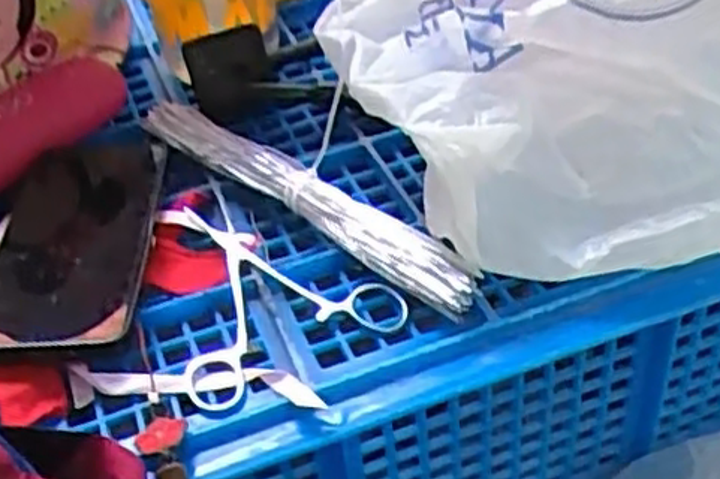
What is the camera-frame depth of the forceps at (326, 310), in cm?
47.5
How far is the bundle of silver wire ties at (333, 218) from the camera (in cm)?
51.2
